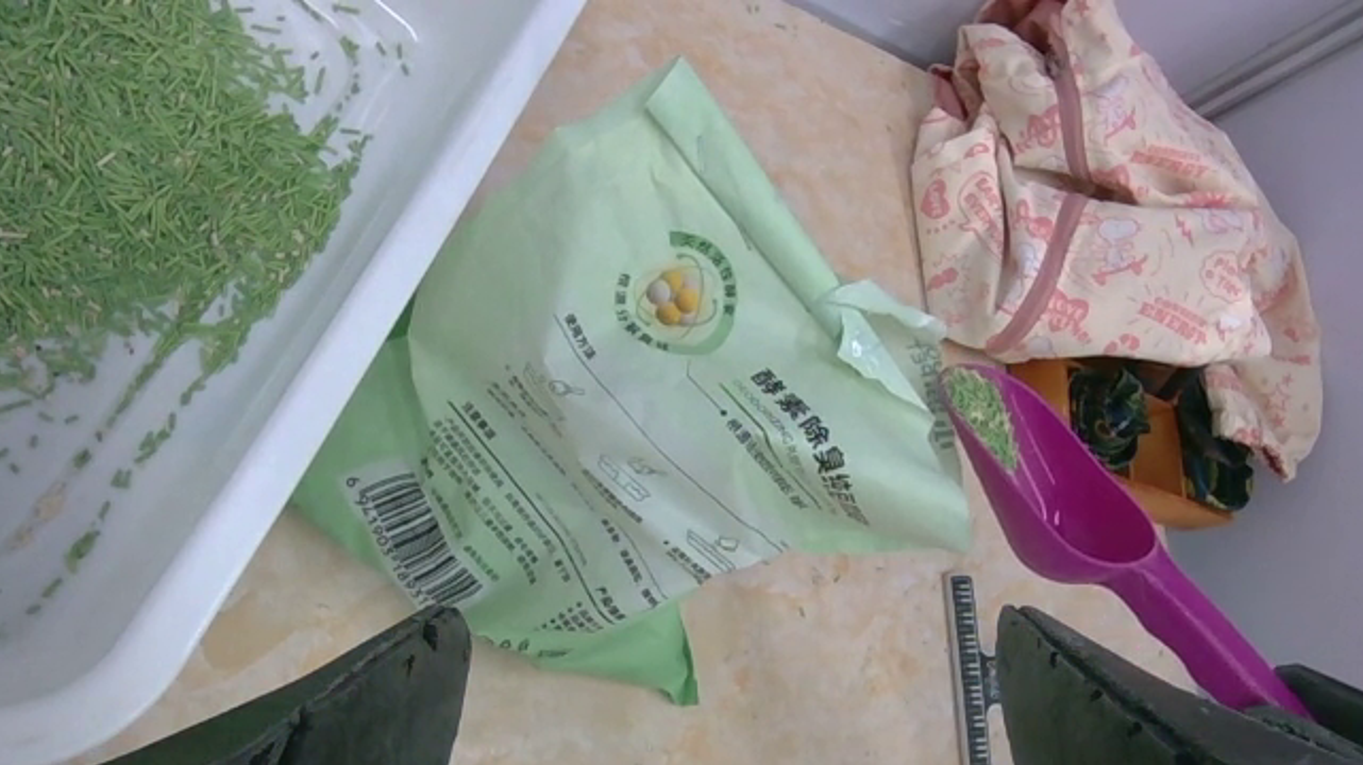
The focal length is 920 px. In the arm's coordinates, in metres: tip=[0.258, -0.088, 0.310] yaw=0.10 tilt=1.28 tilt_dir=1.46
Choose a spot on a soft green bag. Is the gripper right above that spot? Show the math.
Soft green bag: at (636, 415)
Spot straight below the gripper: (318, 752)
Gap right in the image ~ 0.064 m
Gap up in the image ~ 0.114 m
Image right, in the arm's axes = (cos(yaw), sin(yaw)) = (cos(0.10), sin(0.10)) = (0.995, 0.100)
Image up, in the arm's axes = (-sin(yaw), cos(yaw)) = (-0.100, 0.995)
Move = gap right * image right + gap up * image up = 0.064 * (0.995, 0.100) + 0.114 * (-0.100, 0.995) = (0.052, 0.120) m
Target = tip + move = (0.258, -0.088) + (0.052, 0.120) = (0.310, 0.032) m
Distance to move = sqrt(0.052**2 + 0.120**2) = 0.131 m
Lined up (within 0.02 m)? 0.131 >= 0.02, so no
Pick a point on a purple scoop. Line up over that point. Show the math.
Purple scoop: at (1074, 521)
Spot straight below the gripper: (318, 752)
Gap right in the image ~ 0.255 m
Gap up in the image ~ 0.097 m
Image right, in the arm's axes = (cos(yaw), sin(yaw)) = (cos(0.10), sin(0.10)) = (0.995, 0.100)
Image up, in the arm's axes = (-sin(yaw), cos(yaw)) = (-0.100, 0.995)
Move = gap right * image right + gap up * image up = 0.255 * (0.995, 0.100) + 0.097 * (-0.100, 0.995) = (0.244, 0.122) m
Target = tip + move = (0.258, -0.088) + (0.244, 0.122) = (0.502, 0.034) m
Distance to move = sqrt(0.244**2 + 0.122**2) = 0.273 m
Lined up to begin with (within 0.02 m)? 0.273 >= 0.02, so no
